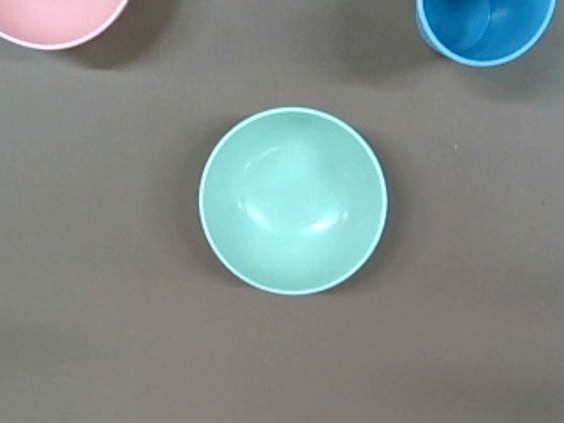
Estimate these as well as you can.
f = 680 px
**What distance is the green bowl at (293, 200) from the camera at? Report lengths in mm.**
541 millimeters

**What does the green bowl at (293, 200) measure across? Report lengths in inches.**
5.5 inches

